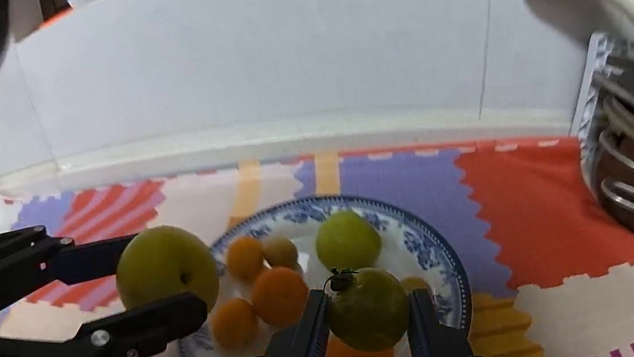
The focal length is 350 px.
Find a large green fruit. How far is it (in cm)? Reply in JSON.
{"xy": [348, 243], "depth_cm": 24.9}
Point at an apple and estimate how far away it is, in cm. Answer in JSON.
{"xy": [164, 261], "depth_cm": 13.0}
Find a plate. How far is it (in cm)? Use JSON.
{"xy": [414, 248], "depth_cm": 28.2}
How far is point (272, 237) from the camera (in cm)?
30.1
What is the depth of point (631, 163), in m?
0.23
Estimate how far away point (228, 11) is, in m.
0.29
